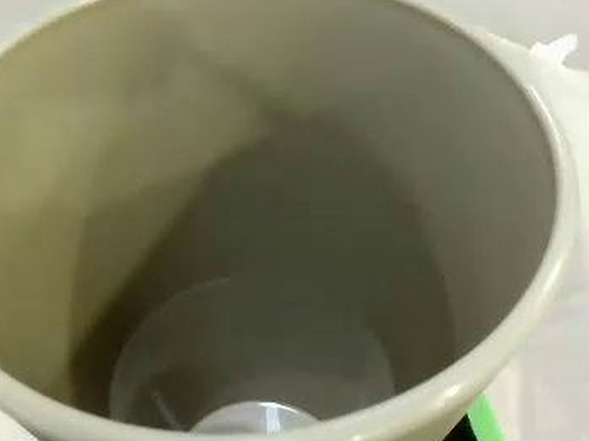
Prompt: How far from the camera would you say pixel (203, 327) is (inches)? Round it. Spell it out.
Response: six inches

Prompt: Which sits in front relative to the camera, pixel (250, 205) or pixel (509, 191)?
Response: pixel (509, 191)

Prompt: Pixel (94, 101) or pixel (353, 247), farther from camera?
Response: pixel (353, 247)

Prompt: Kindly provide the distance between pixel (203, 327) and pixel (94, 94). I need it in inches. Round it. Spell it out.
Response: three inches

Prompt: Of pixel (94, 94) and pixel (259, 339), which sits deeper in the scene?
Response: pixel (259, 339)

